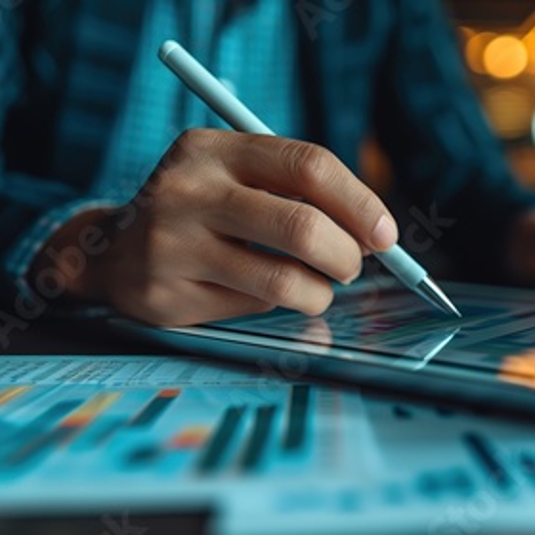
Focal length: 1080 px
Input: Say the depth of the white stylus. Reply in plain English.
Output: The z-distance from the camera to the white stylus is 39.2 centimetres.
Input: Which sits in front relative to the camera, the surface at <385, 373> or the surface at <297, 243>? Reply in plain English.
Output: Of the surface at <385, 373> and the surface at <297, 243>, the camera is closer to the surface at <385, 373>.
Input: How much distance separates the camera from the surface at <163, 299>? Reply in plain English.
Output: The depth of the surface at <163, 299> is 38.9 centimetres.
